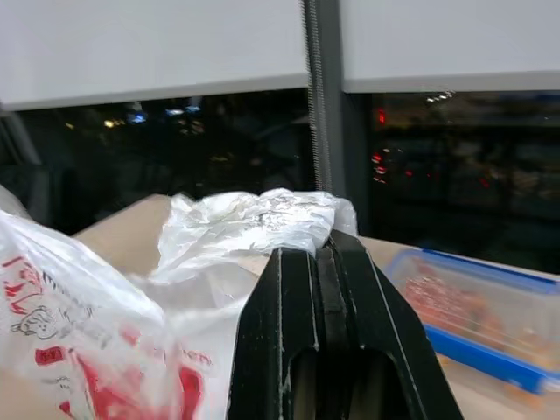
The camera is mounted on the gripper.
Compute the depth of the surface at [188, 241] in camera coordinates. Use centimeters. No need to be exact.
About 17 cm.

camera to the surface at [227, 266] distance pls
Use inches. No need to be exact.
The surface at [227, 266] sits about 5 in away.

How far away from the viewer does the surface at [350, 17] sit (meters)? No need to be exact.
Its depth is about 0.66 m.

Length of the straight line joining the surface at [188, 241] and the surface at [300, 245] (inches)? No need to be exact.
roughly 4 in

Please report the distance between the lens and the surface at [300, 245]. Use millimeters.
84 mm or so.

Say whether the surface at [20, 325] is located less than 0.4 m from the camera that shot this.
Yep

